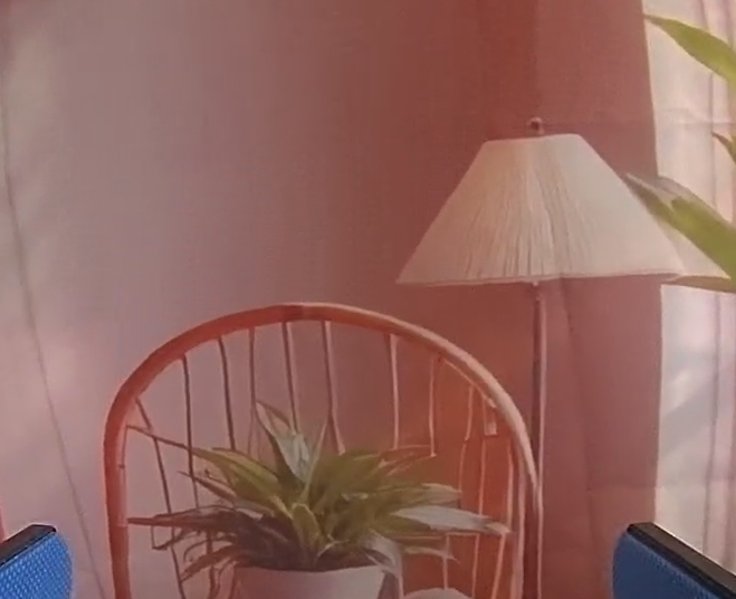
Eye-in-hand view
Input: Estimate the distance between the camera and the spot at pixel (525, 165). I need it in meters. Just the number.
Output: 0.68
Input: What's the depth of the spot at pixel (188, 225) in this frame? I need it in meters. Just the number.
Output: 0.72
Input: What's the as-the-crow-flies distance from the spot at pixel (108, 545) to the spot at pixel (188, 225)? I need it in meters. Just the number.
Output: 0.33
